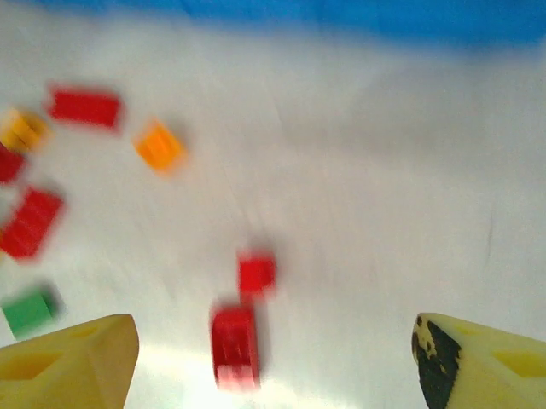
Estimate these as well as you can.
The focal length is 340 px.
Operator: Relative move from jaws to the red lego @ <235, 360>?
A: left: 27 mm, up: 147 mm, forward: 109 mm B: right: 27 mm, up: 147 mm, forward: 109 mm C: right: 27 mm, down: 147 mm, forward: 109 mm D: left: 27 mm, down: 147 mm, forward: 109 mm
Robot: D
Operator: Does reaching the yellow lego @ <159, 149> mean moving the hand left or right?
A: left B: right
Robot: A
Operator: How much reach is still needed along the approach axis to get level with the yellow lego @ <159, 149>?
A: 43 mm B: 205 mm C: 94 mm D: 20 mm
Robot: B
